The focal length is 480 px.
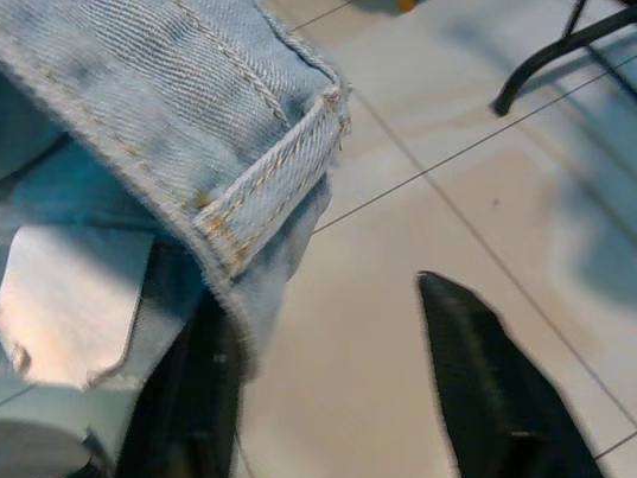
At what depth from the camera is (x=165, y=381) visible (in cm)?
7.8

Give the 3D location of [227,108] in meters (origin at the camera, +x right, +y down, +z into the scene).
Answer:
(-0.022, -0.031, 0.111)

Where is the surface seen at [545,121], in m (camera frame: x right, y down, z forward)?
(0.439, -0.229, 0.945)

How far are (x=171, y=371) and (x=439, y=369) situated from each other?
2.10 inches

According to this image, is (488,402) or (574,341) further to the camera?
(574,341)

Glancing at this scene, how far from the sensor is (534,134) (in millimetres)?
938

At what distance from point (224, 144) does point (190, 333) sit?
44 mm

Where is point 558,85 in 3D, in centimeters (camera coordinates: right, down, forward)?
(47.9, -30.7, 97.2)

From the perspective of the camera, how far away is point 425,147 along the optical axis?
0.955m

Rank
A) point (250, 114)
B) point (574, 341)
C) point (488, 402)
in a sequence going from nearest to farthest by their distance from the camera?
point (488, 402) → point (250, 114) → point (574, 341)

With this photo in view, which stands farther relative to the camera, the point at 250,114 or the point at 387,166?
the point at 387,166

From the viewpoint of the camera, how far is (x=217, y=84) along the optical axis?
112 millimetres

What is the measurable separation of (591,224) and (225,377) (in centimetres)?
93.9

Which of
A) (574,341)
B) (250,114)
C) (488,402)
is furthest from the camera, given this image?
(574,341)

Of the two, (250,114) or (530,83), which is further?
(530,83)

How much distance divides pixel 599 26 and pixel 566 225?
0.362 m

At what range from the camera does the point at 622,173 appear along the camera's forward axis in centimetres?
89.4

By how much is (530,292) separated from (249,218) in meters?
0.848

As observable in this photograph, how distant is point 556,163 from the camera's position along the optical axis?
35.99 inches

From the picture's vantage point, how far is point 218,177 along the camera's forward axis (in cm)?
10.2

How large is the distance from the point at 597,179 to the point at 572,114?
0.142 metres

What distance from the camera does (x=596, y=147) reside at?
3.004 ft

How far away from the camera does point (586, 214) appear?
0.881 m
